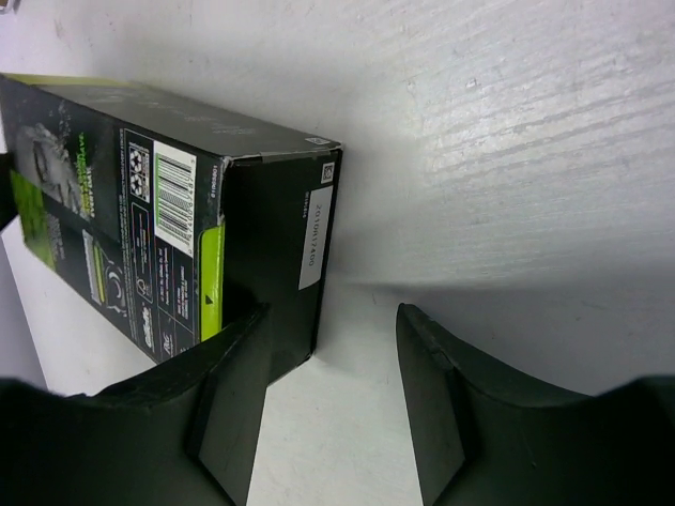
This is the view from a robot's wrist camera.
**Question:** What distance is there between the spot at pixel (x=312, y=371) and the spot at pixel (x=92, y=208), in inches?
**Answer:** 4 inches.

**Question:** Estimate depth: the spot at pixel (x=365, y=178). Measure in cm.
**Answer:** 14 centimetres.

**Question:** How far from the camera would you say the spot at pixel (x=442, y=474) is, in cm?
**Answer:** 8 centimetres.

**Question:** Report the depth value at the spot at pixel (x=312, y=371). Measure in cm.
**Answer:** 19 centimetres.

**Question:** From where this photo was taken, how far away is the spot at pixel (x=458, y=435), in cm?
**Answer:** 7 centimetres.

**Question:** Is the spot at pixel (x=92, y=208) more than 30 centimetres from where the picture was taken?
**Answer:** No.

